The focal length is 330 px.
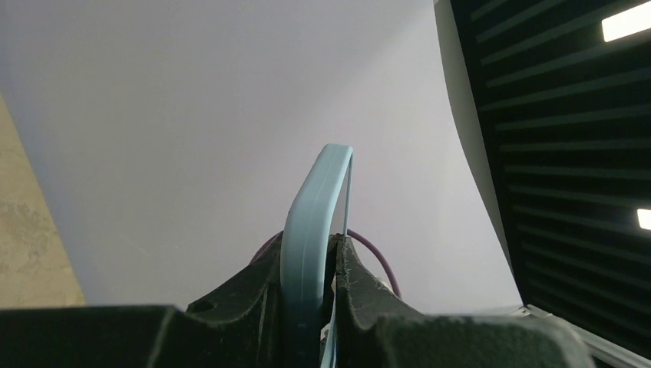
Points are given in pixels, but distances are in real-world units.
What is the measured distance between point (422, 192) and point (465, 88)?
6.300 ft

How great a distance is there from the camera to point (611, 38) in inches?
58.36

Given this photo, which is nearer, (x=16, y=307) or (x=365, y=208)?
(x=16, y=307)

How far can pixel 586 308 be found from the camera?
227.0 centimetres

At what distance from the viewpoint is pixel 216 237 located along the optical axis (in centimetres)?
69.9

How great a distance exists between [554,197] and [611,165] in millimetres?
438

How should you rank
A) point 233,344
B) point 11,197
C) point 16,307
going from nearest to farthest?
point 233,344
point 16,307
point 11,197

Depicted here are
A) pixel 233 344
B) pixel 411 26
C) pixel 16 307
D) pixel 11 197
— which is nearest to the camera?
pixel 233 344

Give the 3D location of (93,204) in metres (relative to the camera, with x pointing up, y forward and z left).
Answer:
(-0.034, 0.640, 0.466)

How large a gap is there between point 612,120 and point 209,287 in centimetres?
206.7

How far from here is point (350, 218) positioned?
76.9 centimetres

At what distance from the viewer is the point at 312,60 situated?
0.743 m

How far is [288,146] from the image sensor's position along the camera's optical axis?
733 millimetres

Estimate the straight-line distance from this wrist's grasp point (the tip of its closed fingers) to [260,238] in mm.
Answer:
597

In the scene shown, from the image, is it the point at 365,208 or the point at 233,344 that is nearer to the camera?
the point at 233,344

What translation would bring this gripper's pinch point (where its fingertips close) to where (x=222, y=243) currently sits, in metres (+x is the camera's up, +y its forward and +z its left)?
(-0.096, 0.554, 0.223)

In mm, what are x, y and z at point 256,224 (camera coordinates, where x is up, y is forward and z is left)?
(-81, 718, 161)

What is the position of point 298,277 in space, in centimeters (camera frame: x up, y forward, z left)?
(-2.3, 8.2, 0.8)

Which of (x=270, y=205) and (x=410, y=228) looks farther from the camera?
(x=410, y=228)

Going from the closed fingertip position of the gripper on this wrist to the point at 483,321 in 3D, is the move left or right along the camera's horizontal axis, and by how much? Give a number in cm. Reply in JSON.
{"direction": "right", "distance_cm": 2.3}

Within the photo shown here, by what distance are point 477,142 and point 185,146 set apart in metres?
2.281

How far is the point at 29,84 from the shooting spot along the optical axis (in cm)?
61.0

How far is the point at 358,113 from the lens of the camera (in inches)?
30.39

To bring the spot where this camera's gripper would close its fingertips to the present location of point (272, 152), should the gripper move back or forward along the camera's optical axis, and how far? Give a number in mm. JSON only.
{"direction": "forward", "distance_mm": 576}

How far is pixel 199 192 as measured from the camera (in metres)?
0.690

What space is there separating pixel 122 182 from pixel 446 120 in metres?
0.748

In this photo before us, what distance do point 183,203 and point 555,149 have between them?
2.196m
